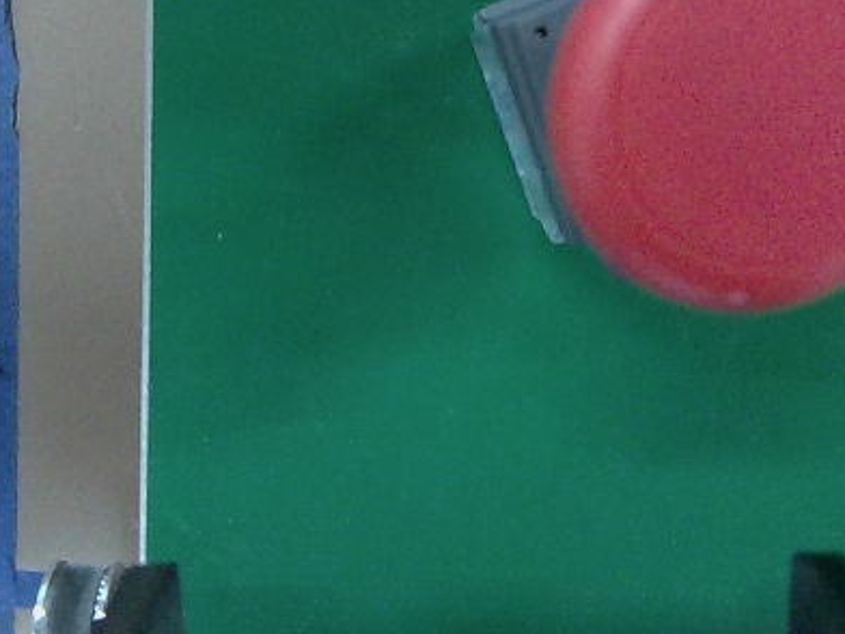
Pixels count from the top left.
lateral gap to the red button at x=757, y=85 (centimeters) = 3.0 to the right
